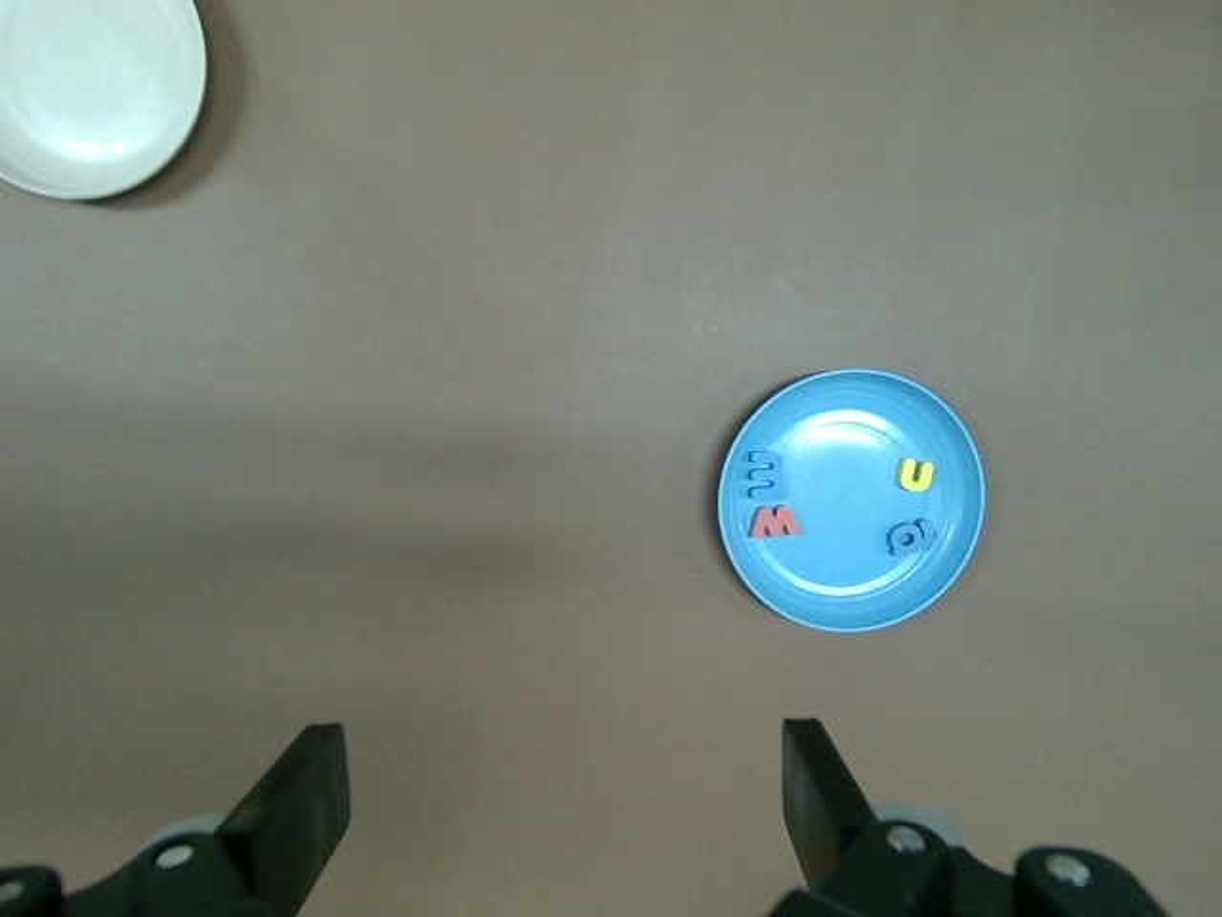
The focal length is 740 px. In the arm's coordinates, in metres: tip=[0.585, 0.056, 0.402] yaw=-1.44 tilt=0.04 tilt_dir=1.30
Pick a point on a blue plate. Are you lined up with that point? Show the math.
Blue plate: pixel (850, 495)
Spot straight below the gripper: (613, 485)
Error right in the image ~ 0.180 m
Error up in the image ~ -0.010 m
Image right, in the arm's axes = (cos(yaw), sin(yaw)) = (cos(-1.44), sin(-1.44)) = (0.130, -0.991)
Image up, in the arm's axes = (-sin(yaw), cos(yaw)) = (0.991, 0.130)
Move = error right * image right + error up * image up = 0.180 * (0.130, -0.991) + (-0.010) * (0.991, 0.130) = (0.013, -0.180) m
Goal = tip + move = (0.585, 0.056) + (0.013, -0.180) = (0.598, -0.124) m
Length of the move = sqrt(0.013**2 + (-0.180)**2) = 0.180 m
Lined up (within 0.02 m)? 0.180 >= 0.02, so no
